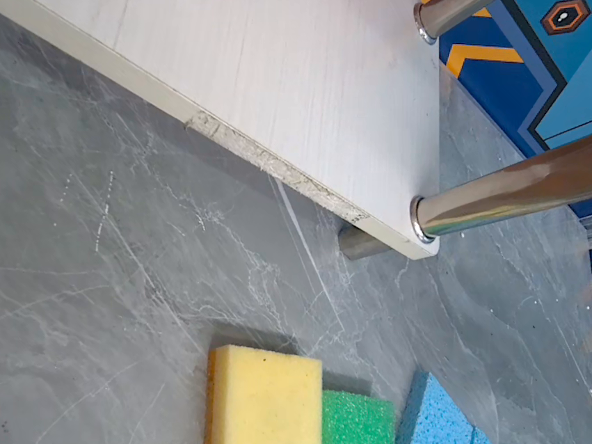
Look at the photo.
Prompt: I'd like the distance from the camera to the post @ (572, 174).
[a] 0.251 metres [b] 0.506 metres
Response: a

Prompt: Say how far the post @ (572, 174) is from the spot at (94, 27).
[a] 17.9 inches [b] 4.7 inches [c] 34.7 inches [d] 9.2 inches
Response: d

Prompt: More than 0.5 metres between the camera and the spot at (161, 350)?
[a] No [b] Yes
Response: a

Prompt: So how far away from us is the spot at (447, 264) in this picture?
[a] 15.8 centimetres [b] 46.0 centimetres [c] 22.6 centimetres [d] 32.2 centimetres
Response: b

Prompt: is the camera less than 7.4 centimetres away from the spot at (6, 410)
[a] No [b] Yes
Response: a

